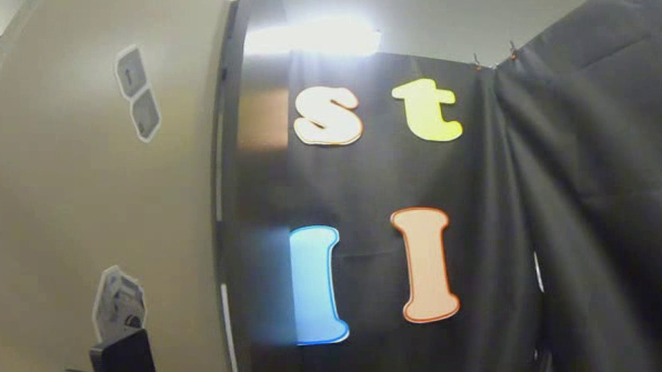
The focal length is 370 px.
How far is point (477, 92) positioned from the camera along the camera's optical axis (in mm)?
1073

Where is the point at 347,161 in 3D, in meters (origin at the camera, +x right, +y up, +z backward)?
(0.040, 0.071, -0.892)

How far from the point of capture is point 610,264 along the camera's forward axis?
1.798ft

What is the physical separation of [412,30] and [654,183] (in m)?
1.046

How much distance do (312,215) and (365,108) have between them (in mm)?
398

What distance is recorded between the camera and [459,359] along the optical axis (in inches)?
29.26

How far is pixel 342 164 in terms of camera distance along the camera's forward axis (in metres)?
0.885

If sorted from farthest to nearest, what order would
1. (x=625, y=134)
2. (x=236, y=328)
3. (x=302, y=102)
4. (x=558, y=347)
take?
1. (x=302, y=102)
2. (x=558, y=347)
3. (x=625, y=134)
4. (x=236, y=328)

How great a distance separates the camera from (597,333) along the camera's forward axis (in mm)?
524

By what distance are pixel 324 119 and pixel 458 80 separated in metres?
0.507

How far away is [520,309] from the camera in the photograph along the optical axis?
0.768 meters

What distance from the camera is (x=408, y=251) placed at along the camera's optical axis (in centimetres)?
81.5

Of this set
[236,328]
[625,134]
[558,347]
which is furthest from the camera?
[558,347]

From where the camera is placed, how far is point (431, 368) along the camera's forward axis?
2.385ft

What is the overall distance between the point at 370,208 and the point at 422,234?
149 millimetres

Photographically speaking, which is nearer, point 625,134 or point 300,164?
point 625,134

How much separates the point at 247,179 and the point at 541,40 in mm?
955

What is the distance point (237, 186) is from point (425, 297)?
63.2 cm

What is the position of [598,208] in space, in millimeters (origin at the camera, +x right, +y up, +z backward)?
(571, -21, -603)

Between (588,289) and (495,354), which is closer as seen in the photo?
(588,289)

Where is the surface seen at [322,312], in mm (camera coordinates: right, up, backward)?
(-21, -305, -708)

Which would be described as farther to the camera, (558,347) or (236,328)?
(558,347)

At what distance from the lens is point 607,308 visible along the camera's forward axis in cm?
52.2
